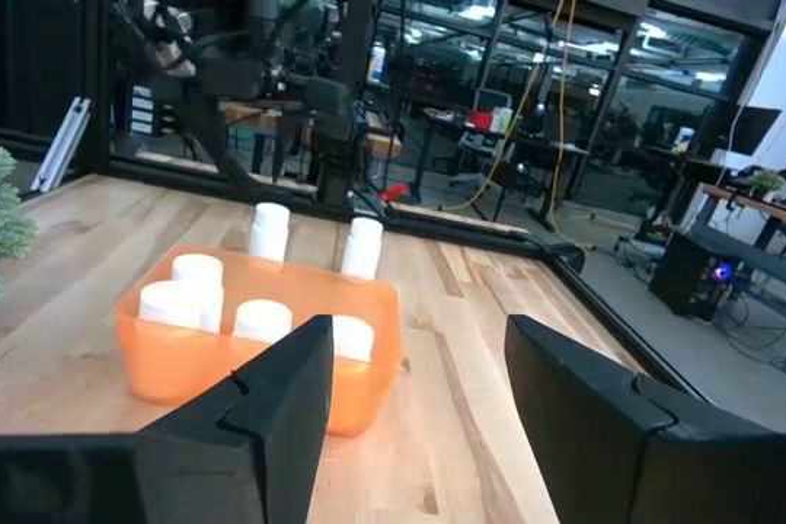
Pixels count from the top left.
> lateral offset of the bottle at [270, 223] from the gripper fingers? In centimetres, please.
left 13.7
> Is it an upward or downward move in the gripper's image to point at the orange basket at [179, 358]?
down
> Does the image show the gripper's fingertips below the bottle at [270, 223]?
Yes
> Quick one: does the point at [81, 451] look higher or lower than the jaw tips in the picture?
Lower
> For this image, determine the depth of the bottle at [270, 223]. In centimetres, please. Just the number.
51.8
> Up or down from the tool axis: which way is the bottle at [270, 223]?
down
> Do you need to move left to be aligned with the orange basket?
Yes
